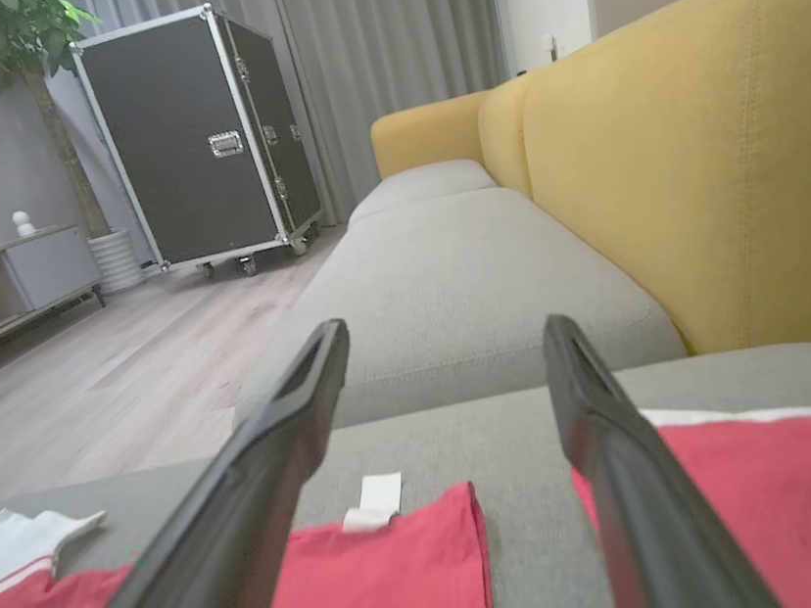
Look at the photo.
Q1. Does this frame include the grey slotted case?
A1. No.

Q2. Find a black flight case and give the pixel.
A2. x=195, y=139

